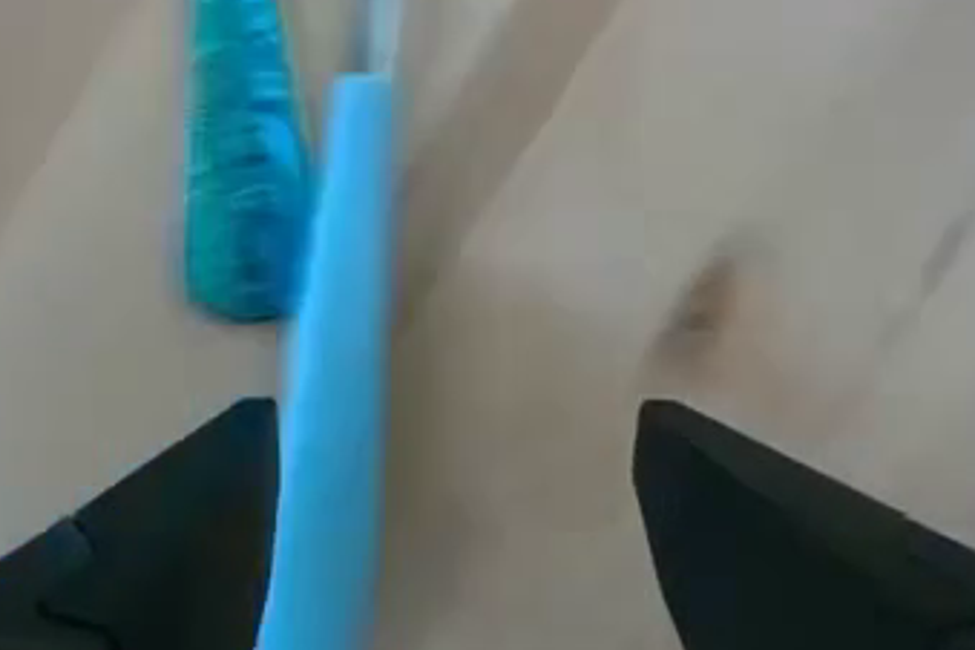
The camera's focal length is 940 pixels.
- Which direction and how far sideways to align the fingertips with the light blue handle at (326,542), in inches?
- 0.7 in to the left.
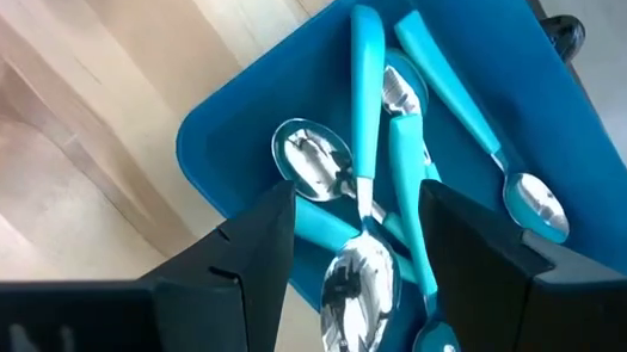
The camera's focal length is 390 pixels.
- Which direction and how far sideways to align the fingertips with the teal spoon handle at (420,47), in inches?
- 1.7 in to the right.
